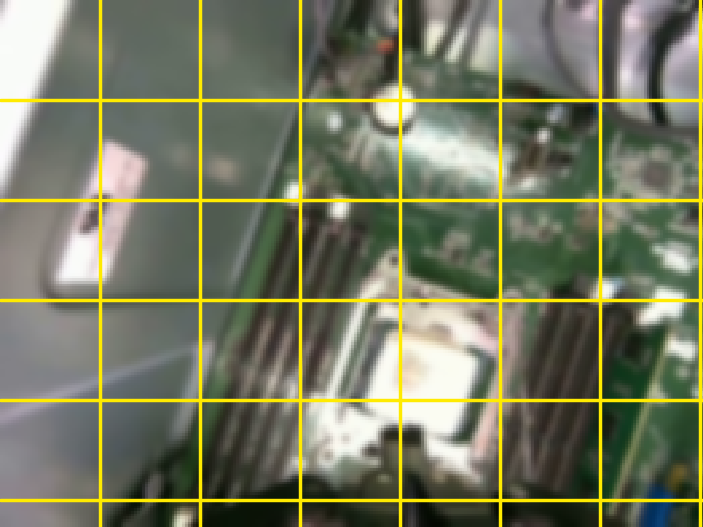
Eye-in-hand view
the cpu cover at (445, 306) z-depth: 19.1 centimetres.
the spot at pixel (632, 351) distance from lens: 17.6 centimetres.
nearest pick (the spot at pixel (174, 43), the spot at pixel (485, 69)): The spot at pixel (174, 43).
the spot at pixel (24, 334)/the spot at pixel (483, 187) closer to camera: The spot at pixel (24, 334).
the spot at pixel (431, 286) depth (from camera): 19.3 centimetres.
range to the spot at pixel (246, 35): 13.1 centimetres.
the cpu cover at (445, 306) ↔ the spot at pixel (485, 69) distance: 12.1 centimetres.
